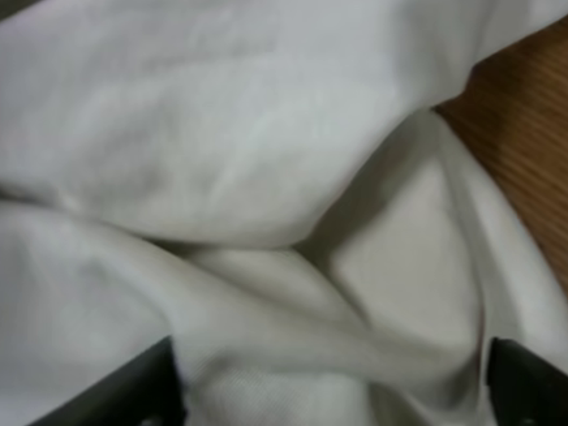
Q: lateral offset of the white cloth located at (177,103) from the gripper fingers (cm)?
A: 3.9 cm to the left
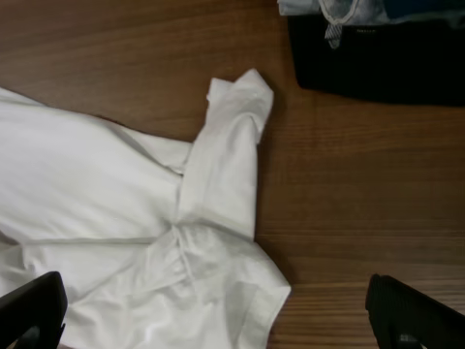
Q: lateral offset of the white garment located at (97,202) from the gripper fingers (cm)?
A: 13.3 cm to the left
